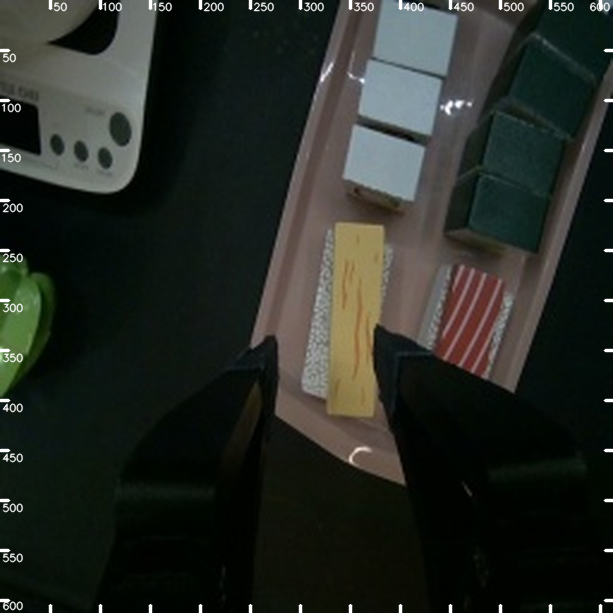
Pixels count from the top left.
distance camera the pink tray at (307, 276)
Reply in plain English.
The distance from the camera to the pink tray at (307, 276) is 9.0 inches.
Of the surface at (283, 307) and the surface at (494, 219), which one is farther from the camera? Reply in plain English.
Of the pair the surface at (494, 219) and the surface at (283, 307), the one farther out is the surface at (283, 307).
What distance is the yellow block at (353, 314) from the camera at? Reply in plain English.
The distance from the camera to the yellow block at (353, 314) is 7.8 inches.
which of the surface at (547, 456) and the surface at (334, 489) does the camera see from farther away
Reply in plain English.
In this photo, of the surface at (547, 456) and the surface at (334, 489), the more distant one is the surface at (334, 489).
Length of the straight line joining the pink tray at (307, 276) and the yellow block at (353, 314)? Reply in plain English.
From the pink tray at (307, 276) to the yellow block at (353, 314) it is 1.7 inches.
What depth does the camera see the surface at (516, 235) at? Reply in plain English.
Seen from the camera, the surface at (516, 235) lies at a depth of 7.1 inches.
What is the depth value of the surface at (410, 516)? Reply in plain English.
In camera coordinates, the surface at (410, 516) has a depth of 9.2 inches.
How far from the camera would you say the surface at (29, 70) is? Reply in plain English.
From where the picture was taken, the surface at (29, 70) is about 8.3 inches away.
